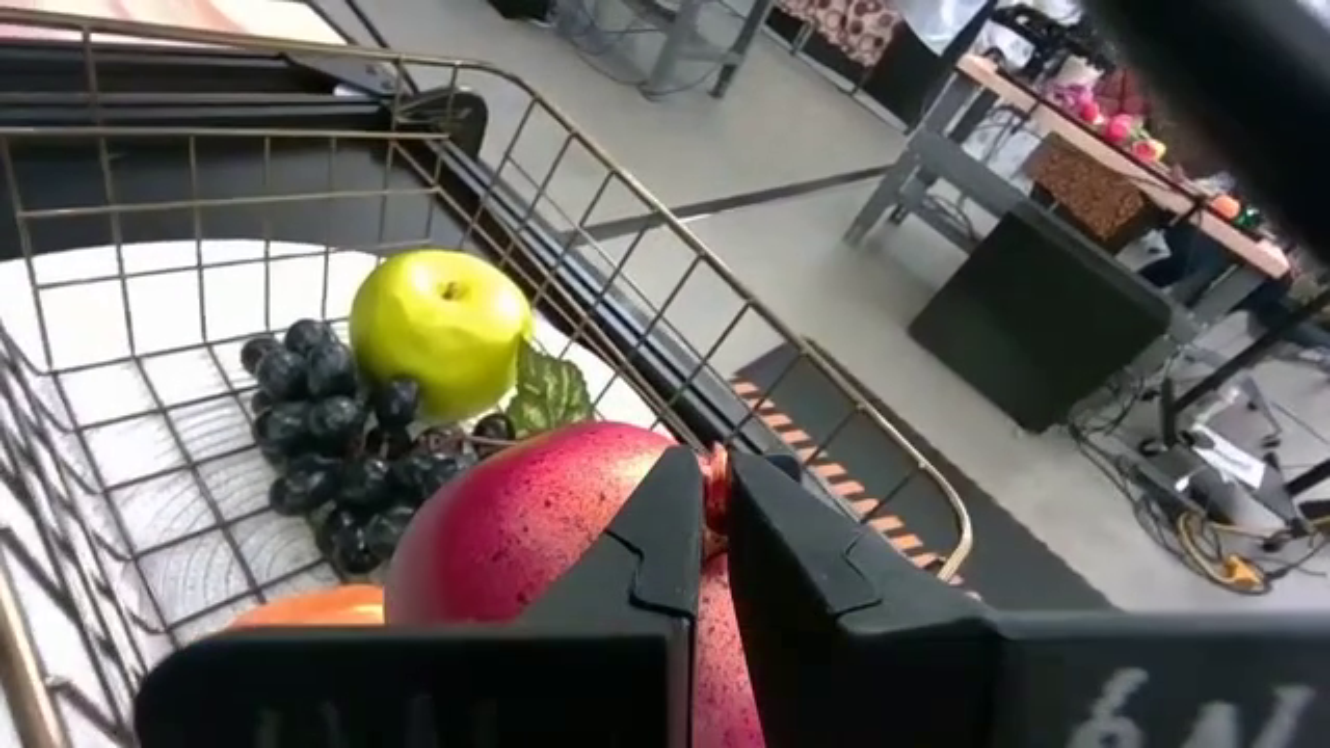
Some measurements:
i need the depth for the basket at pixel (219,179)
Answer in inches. 13.9in.
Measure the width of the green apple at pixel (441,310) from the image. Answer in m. 0.070m.
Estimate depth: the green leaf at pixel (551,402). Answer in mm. 258mm.
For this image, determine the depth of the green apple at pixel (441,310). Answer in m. 0.259m.
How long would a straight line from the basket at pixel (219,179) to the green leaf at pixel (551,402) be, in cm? 24.0cm.
